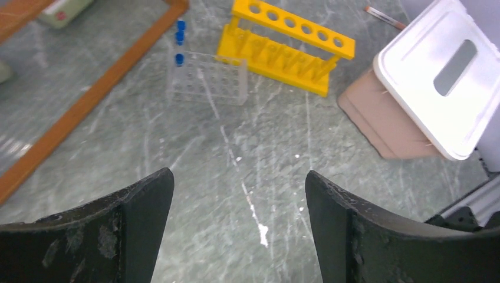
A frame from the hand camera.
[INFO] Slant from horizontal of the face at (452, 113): 3 deg
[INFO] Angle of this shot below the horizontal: 67 deg
